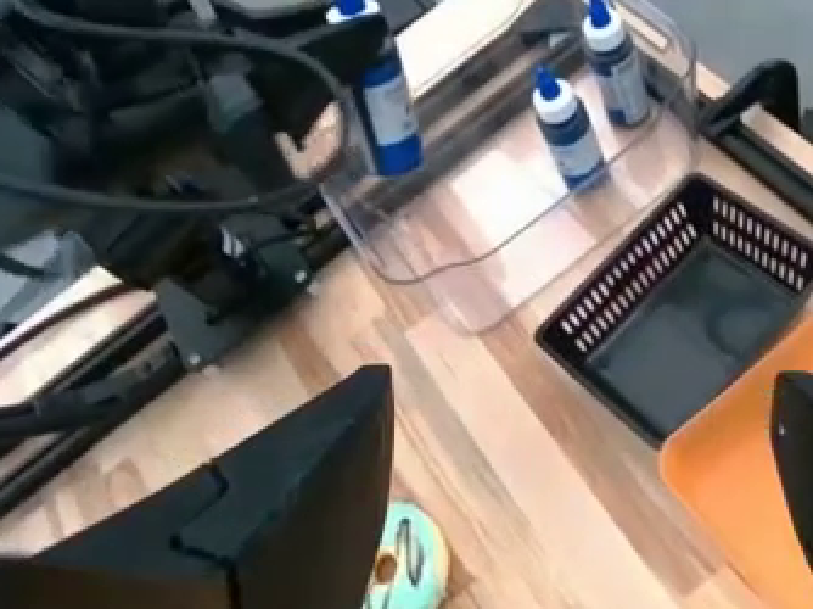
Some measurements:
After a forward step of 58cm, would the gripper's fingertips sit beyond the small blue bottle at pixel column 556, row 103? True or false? true
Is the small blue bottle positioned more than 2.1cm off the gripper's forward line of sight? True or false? true
